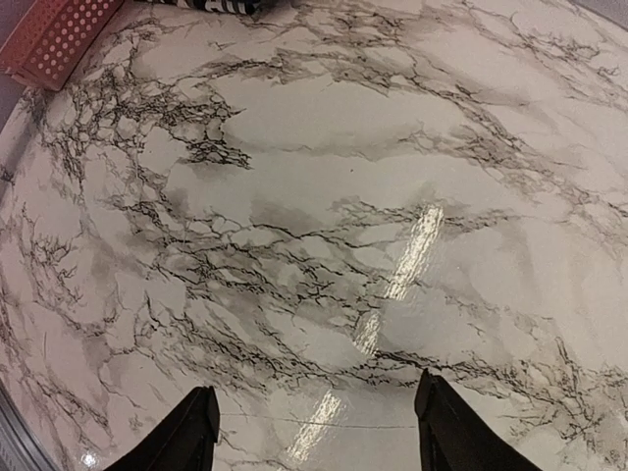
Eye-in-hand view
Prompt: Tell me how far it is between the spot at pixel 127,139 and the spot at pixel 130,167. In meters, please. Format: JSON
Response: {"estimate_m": 0.036}

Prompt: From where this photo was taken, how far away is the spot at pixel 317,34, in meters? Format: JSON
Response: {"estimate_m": 0.275}

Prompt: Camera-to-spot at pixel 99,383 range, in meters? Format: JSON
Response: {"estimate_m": 0.248}

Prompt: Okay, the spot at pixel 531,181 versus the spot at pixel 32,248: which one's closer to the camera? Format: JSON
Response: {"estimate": "spot at pixel 531,181"}

